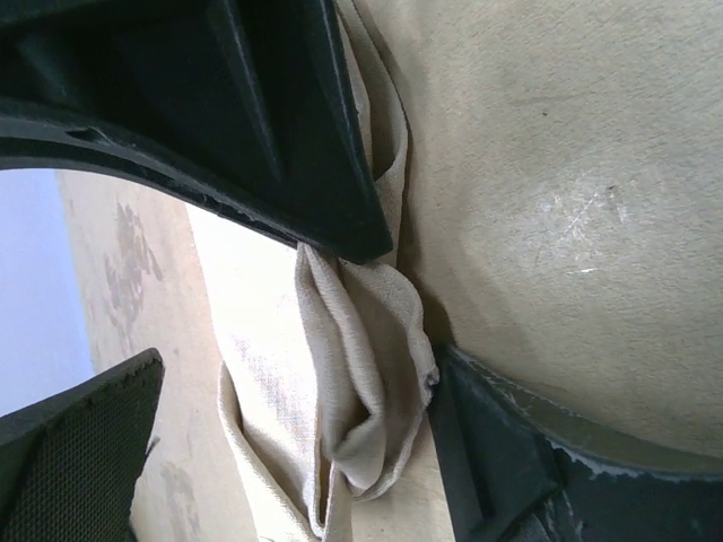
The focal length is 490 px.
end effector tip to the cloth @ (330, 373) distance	0.6 inches
